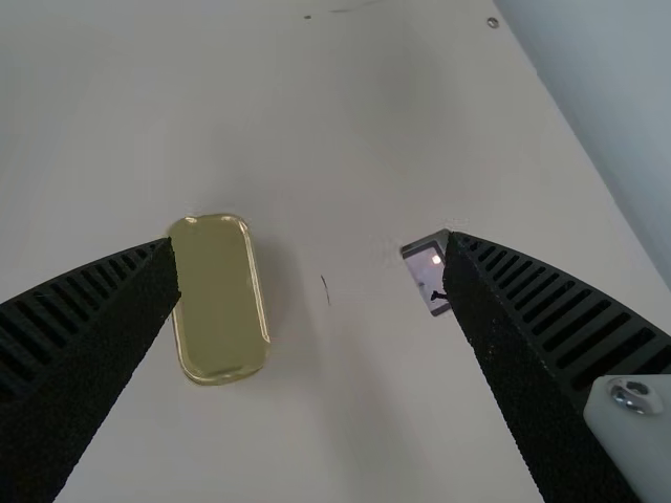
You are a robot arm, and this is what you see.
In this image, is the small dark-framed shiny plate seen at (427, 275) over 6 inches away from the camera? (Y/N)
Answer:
Y
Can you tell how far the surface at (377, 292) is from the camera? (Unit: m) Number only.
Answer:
0.315
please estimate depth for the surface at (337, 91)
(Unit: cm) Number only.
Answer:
36.1
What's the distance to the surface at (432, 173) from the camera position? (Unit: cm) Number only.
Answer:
36.3
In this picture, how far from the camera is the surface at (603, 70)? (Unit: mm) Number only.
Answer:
422
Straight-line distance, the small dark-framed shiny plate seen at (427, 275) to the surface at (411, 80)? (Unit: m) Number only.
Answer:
0.190
